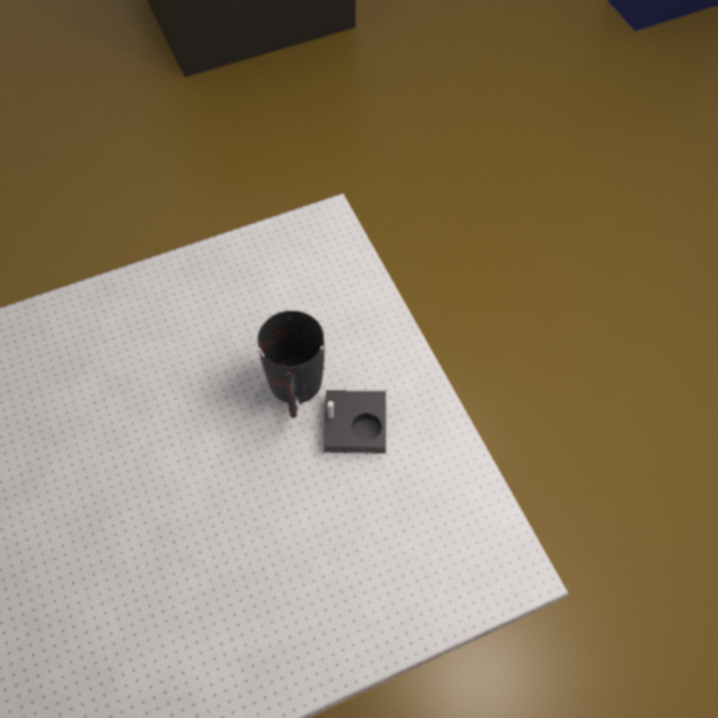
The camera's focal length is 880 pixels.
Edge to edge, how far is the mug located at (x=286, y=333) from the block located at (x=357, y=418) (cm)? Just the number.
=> 1.0
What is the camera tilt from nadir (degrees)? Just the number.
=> 30
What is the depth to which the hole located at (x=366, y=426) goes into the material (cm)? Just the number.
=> 1.8
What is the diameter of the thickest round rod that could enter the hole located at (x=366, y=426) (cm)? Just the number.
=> 4.2
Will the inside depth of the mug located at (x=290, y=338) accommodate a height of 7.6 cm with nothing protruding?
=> Yes
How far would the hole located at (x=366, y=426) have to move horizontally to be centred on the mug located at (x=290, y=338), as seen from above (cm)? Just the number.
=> 13.1
